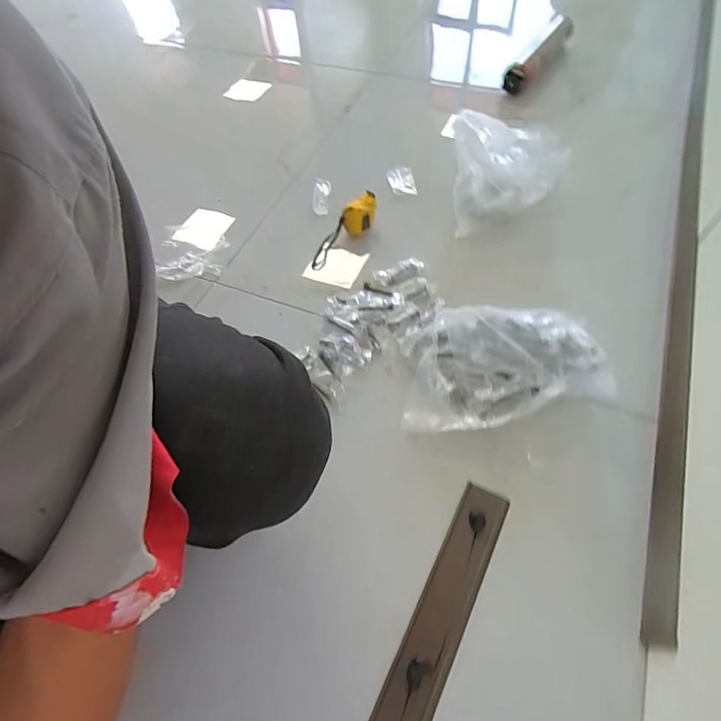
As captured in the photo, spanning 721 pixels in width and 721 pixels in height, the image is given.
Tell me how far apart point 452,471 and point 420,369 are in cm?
15.1

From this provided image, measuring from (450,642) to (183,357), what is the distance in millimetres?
439

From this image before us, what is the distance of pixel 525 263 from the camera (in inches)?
31.76

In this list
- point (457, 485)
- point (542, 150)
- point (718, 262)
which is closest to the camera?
point (457, 485)

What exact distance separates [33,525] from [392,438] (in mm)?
453

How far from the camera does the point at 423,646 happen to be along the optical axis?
48.8cm

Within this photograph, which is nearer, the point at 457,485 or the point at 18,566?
the point at 18,566

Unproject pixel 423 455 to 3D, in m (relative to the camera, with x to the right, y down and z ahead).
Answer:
(0.088, 0.133, 0.601)

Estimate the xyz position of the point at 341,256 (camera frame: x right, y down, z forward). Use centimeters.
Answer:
(-3.8, -20.5, 84.2)

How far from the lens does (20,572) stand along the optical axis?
228mm

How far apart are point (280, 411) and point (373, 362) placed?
0.432 metres

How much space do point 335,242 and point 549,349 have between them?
1.494 ft

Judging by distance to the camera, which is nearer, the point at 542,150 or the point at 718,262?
the point at 718,262

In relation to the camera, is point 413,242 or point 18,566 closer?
point 18,566

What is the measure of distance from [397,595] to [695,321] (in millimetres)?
717

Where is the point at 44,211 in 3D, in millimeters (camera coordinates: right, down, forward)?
(-94, -44, 128)

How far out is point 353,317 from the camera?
29.16 inches

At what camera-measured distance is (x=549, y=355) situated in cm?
62.4

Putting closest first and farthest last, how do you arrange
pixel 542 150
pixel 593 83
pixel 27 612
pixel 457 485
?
pixel 27 612 → pixel 457 485 → pixel 542 150 → pixel 593 83

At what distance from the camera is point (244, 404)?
258 millimetres

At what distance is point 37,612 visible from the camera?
0.682 ft

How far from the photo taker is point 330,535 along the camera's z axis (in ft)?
1.808

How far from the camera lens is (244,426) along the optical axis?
0.253 m
